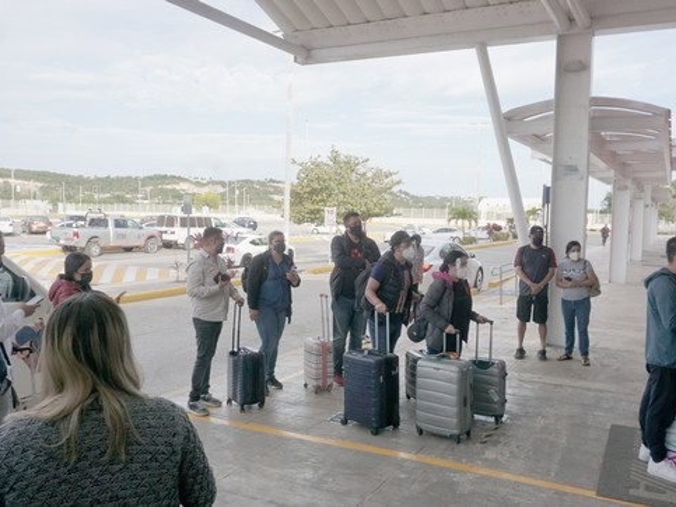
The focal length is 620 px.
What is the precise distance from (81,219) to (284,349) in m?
28.3

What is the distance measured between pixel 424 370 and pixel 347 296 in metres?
1.90

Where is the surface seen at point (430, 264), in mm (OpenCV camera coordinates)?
(2535, 289, 16841)

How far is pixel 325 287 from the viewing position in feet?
59.3

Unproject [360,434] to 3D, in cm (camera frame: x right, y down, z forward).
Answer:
(20, 164, 559)

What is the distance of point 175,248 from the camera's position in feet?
113

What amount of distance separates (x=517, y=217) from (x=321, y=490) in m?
8.11

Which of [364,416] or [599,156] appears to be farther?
[599,156]

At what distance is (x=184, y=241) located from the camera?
110 feet

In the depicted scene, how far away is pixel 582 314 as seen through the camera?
814 cm

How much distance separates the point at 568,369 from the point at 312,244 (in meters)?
34.6

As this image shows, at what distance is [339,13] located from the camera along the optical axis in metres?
9.82

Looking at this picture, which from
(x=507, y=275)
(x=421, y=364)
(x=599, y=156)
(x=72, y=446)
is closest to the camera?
(x=72, y=446)

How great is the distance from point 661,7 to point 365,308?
612cm

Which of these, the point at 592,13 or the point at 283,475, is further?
the point at 592,13

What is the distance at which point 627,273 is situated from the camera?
860 inches

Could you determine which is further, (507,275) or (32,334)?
(507,275)

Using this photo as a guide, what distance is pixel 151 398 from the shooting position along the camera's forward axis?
185 centimetres

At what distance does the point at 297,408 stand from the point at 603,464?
9.72 ft

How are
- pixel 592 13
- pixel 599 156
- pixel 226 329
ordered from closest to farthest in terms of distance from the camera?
pixel 592 13 < pixel 226 329 < pixel 599 156

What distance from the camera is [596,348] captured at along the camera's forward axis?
9.48 m

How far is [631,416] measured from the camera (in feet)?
19.9

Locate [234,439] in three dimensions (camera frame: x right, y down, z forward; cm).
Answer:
(-91, 163, 548)
